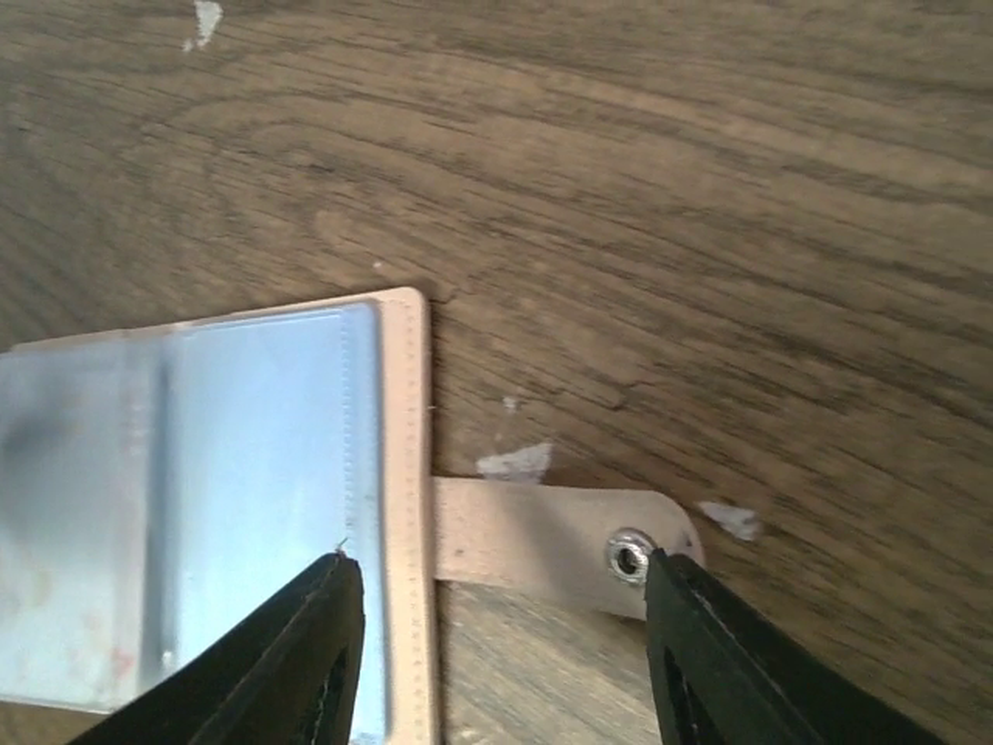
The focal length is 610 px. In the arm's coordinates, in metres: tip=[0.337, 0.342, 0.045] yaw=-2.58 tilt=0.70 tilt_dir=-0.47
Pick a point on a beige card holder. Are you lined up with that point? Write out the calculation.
Beige card holder: at (570, 547)
Where the gripper would land if it went straight down: (559, 563)
Error right in the picture ≈ 0.003 m
Error up in the picture ≈ 0.003 m
Picture right, in the arm's axes = (cos(yaw), sin(yaw)) = (cos(-2.58), sin(-2.58)) = (-0.846, -0.533)
Picture up, in the arm's axes = (-sin(yaw), cos(yaw)) = (0.533, -0.846)
Move = error right * picture right + error up * picture up = 0.003 * (-0.846, -0.533) + 0.003 * (0.533, -0.846) = (-0.001, -0.004) m
Target = tip + move = (0.337, 0.342) + (-0.001, -0.004) = (0.336, 0.338) m
Distance to move = sqrt((-0.001)^2 + (-0.004)^2) = 0.004 m
Lined up (within 0.02 m)? 0.004 < 0.02, so yes
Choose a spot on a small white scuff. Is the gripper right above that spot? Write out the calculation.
Small white scuff: at (525, 466)
Where the gripper would land if it went straight down: (559, 563)
Error right in the picture ≈ -0.007 m
Error up in the picture ≈ 0.019 m
Picture right, in the arm's axes = (cos(yaw), sin(yaw)) = (cos(-2.58), sin(-2.58)) = (-0.846, -0.533)
Picture up, in the arm's axes = (-sin(yaw), cos(yaw)) = (0.533, -0.846)
Move = error right * picture right + error up * picture up = -0.007 * (-0.846, -0.533) + 0.019 * (0.533, -0.846) = (0.016, -0.012) m
Target = tip + move = (0.337, 0.342) + (0.016, -0.012) = (0.353, 0.330) m
Distance to move = sqrt(0.016^2 + (-0.012)^2) = 0.02000 m
Lined up (within 0.02 m)? 0.02000 >= 0.02, so no
